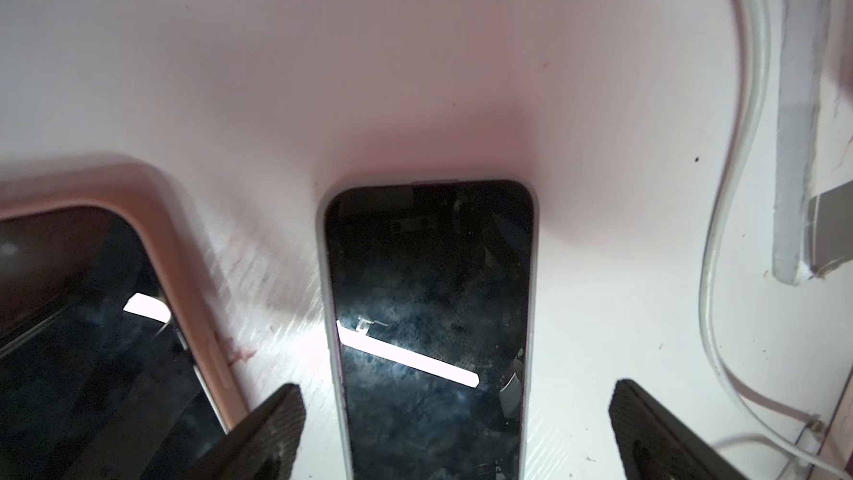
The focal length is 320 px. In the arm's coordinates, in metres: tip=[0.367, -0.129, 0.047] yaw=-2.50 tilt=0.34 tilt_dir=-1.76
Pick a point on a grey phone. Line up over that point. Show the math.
Grey phone: at (429, 301)
Spot straight below the gripper: (441, 342)
Offset right in the image ≈ -0.004 m
Offset up in the image ≈ 0.017 m
Image right, in the arm's axes = (cos(yaw), sin(yaw)) = (cos(-2.50), sin(-2.50)) = (-0.801, -0.598)
Image up, in the arm's axes = (-sin(yaw), cos(yaw)) = (0.598, -0.801)
Move = offset right × image right + offset up × image up = -0.004 × (-0.801, -0.598) + 0.017 × (0.598, -0.801) = (0.013, -0.011) m
Target = tip + move = (0.367, -0.129) + (0.013, -0.011) = (0.380, -0.140) m
Length of the move = √(0.013² + (-0.011)²) = 0.017 m
Lined up already (within 0.02 m)? 0.017 < 0.02, so yes
